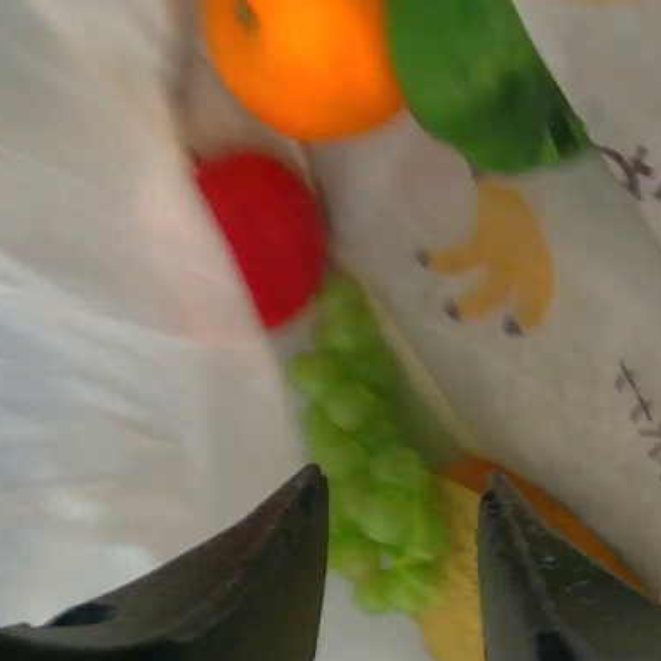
(1) If this photo were rotated 90 degrees counterclockwise, would the printed white packet at [531, 327] be below or above the round red apple?
A. below
B. above
Solution: B
(2) Is a rightward move in the image the correct choice for getting from the printed white packet at [531, 327] to the round red apple?
A. no
B. yes
Solution: A
